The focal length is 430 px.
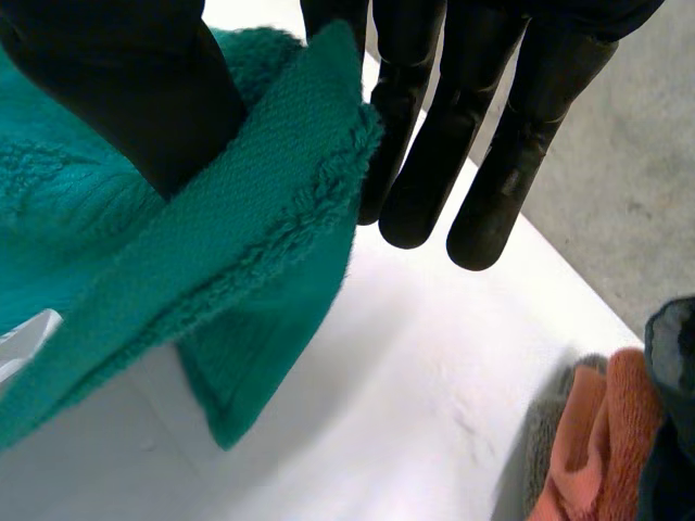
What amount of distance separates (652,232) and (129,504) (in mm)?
596

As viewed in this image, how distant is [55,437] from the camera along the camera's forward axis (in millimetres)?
166

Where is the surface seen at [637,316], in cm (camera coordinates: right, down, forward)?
(38.8, 7.8, 55.9)

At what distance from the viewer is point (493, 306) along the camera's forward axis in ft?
1.313

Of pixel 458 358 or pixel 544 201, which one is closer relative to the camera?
pixel 458 358

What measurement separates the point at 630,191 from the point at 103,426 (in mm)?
587

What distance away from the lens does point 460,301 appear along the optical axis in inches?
14.80

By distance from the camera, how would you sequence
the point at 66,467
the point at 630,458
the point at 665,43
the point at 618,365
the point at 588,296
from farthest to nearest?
the point at 588,296 > the point at 665,43 > the point at 618,365 > the point at 630,458 > the point at 66,467

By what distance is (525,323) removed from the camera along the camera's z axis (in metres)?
0.413

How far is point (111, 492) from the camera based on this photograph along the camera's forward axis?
0.166m

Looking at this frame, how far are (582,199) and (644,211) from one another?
70mm

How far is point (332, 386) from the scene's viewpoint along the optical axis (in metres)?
0.251

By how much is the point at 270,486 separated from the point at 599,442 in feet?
0.595

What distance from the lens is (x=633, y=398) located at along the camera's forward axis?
25.0 centimetres

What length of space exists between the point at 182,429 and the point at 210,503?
3.3 cm

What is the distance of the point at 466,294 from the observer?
1.268 feet

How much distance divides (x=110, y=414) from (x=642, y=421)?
10.46 inches

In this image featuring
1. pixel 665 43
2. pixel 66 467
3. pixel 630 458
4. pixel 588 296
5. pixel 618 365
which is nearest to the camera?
pixel 66 467

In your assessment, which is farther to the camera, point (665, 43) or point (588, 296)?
point (588, 296)

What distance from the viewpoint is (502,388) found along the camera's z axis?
0.333m

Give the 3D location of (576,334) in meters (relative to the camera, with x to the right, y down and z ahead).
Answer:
(0.252, 0.085, 0.462)

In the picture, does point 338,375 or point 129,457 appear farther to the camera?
point 338,375

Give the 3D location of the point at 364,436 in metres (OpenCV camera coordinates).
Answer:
(0.012, 0.102, 0.242)
